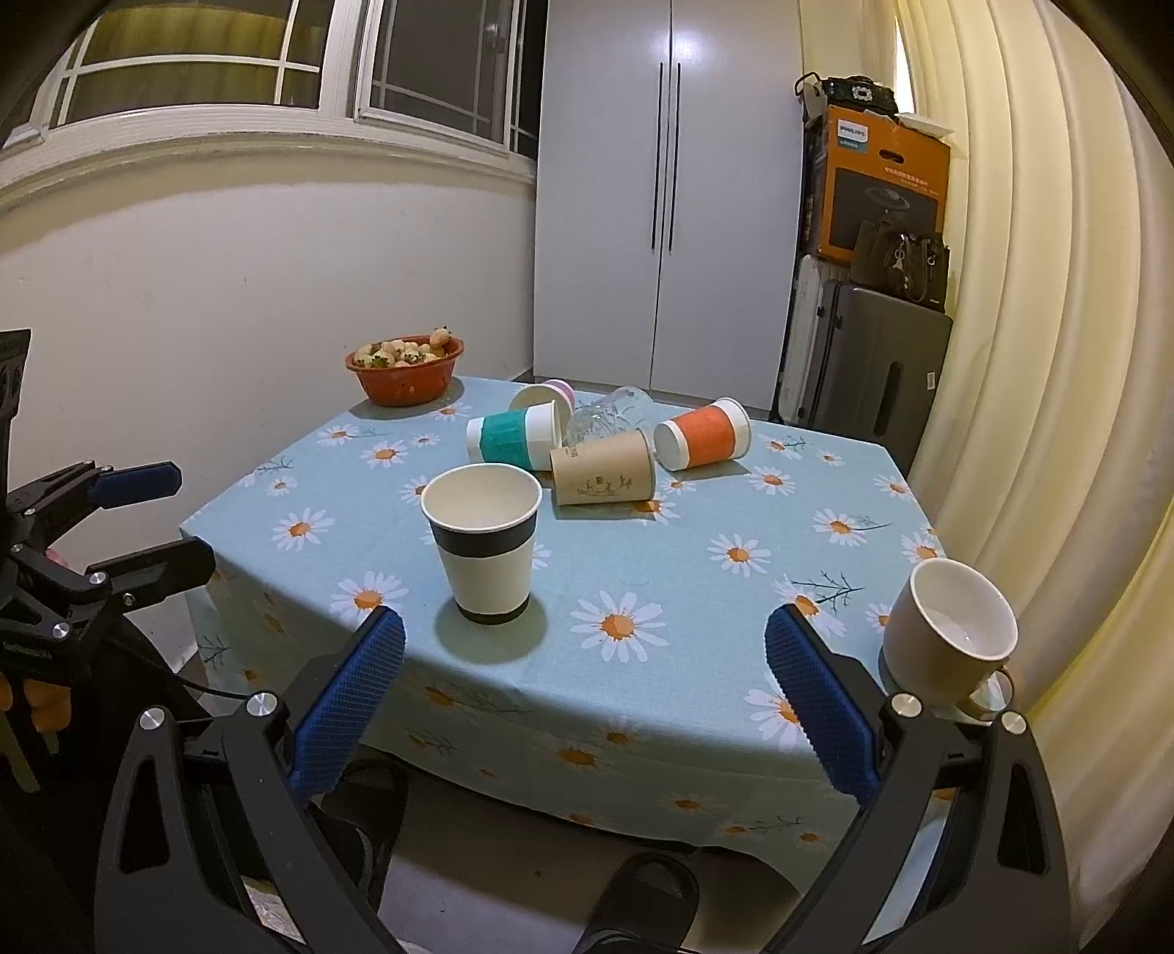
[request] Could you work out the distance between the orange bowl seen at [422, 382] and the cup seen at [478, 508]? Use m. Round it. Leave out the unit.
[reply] 0.38
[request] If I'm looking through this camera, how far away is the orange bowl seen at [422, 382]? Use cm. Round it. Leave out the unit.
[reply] 59
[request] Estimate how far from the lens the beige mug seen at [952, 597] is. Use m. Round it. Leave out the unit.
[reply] 0.25
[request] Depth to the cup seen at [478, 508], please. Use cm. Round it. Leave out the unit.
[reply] 28
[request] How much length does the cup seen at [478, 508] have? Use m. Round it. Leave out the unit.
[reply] 0.10
